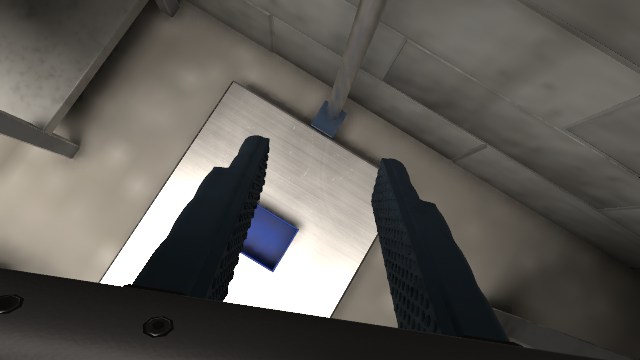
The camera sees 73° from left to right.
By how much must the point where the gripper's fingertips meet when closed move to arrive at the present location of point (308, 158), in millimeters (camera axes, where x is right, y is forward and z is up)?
(-26, 726, 42)

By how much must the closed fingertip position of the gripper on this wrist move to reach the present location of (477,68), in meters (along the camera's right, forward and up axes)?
(0.233, 0.431, 0.161)

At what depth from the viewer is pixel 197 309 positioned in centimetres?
7.4

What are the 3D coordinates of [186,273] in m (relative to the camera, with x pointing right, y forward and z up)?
(-0.031, 0.099, -0.021)

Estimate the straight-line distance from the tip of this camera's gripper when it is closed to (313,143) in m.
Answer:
0.735

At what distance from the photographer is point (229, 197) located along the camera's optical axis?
5.42 inches

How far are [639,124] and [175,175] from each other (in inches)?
31.62

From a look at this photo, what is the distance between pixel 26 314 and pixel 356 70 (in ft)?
2.145

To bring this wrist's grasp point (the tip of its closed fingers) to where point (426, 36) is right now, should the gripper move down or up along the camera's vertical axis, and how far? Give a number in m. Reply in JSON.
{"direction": "up", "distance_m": 0.208}

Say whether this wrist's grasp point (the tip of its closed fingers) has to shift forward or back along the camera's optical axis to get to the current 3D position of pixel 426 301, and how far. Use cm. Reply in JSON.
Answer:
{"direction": "back", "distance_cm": 10.0}

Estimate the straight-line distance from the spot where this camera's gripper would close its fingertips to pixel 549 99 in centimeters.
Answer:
53.0

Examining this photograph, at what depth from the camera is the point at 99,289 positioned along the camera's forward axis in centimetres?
7.5

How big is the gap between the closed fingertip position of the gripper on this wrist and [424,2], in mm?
454

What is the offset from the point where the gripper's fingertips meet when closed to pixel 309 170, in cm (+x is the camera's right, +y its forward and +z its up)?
(-2.4, 72.3, 1.6)

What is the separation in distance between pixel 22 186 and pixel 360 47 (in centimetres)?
83.2

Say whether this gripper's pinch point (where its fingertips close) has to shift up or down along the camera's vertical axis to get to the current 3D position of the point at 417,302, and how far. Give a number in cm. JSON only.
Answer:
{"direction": "down", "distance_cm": 3.8}

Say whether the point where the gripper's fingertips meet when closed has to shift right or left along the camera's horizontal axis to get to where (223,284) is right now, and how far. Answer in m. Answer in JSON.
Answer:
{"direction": "left", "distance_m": 0.027}

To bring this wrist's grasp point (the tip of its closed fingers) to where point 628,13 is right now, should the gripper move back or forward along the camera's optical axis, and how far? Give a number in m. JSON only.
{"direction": "forward", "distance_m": 0.213}

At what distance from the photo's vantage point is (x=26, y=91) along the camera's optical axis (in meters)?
0.838

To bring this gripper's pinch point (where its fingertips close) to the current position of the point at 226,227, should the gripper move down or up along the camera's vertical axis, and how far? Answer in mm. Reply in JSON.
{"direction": "down", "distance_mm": 18}
